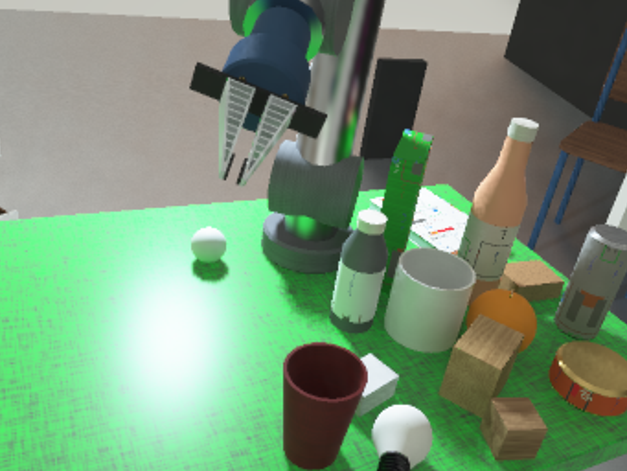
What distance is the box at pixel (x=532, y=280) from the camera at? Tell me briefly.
Close to 0.808m.
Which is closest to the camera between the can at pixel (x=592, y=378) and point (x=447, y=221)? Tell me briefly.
That's the can at pixel (x=592, y=378).
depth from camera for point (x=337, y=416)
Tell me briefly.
I'd estimate 0.502m.
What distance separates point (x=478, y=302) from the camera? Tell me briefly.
That's 0.695m.
